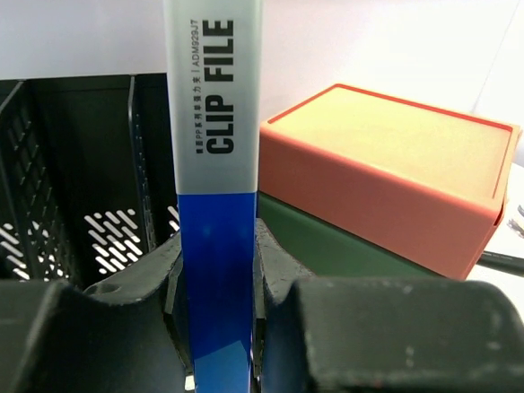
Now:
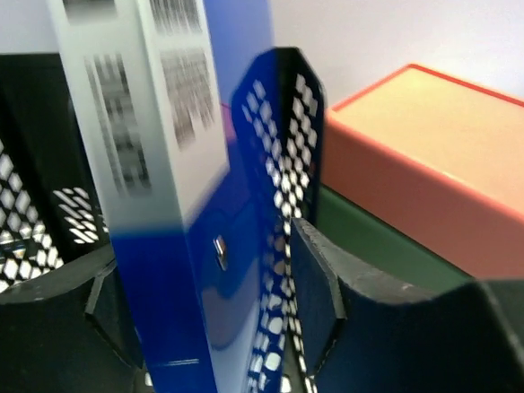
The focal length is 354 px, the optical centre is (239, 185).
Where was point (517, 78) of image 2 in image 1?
[435, 102]
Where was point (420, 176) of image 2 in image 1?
[347, 170]
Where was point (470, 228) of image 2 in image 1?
[396, 212]
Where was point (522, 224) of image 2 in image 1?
[435, 201]
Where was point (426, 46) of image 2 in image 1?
[353, 74]
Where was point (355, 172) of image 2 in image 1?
[292, 176]
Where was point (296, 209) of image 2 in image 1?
hidden
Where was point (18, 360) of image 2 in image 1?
on the gripper
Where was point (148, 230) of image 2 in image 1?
moved
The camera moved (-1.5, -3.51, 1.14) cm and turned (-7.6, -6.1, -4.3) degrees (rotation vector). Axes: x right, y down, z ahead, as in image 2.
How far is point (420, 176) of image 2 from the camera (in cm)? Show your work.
Same point in image 1: (347, 170)
Lens distortion: small
Without the rotation = (347, 170) rotated by (7.6, 6.1, 4.3) degrees = (394, 131)
Parallax in y = 131 - 176 = -45 px
Pixels from centre = 131 - 185 = -54 px
Depth = (focal length × move down - pixels from centre × move ahead) / parallax = (354 × (-3.51) - (-54) × 1.14) / (-45) = (-1242.54 - (-61.56)) / (-45) = -1180.98 / (-45) = 26.2 cm
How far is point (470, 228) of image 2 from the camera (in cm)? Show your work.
Same point in image 1: (396, 212)
Lens distortion: small
Without the rotation = (396, 212) rotated by (7.6, 6.1, 4.3) degrees = (442, 179)
Parallax in y = 179 - 228 = -49 px
Pixels from centre = 179 - 185 = -6 px
Depth = (focal length × move down - pixels from centre × move ahead) / parallax = (354 × (-3.51) - (-6) × 1.14) / (-49) = (-1242.54 - (-6.84)) / (-49) = -1235.7 / (-49) = 25.2 cm
